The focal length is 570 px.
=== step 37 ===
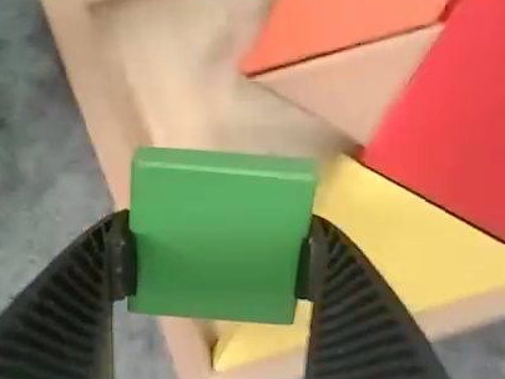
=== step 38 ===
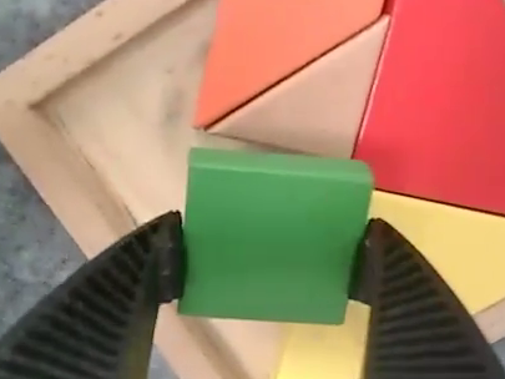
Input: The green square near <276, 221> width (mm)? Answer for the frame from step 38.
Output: That'd be about 36 mm.
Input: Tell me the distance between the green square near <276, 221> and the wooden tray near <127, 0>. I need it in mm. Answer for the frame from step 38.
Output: The distance is about 57 mm.
